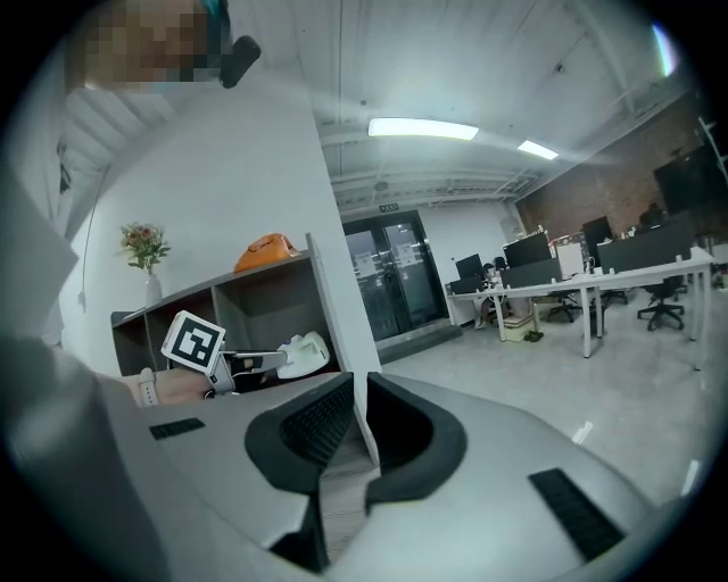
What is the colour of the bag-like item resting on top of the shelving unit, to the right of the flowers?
Bright orange
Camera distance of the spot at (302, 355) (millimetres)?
300 millimeters
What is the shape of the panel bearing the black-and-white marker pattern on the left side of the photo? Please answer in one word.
Square
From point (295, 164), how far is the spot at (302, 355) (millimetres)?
634 millimeters
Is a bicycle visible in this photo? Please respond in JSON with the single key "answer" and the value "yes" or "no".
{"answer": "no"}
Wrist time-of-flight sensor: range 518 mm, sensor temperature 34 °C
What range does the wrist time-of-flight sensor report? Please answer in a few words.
518 mm
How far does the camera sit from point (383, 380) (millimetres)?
93 millimeters
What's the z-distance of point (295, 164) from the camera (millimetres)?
523 millimeters
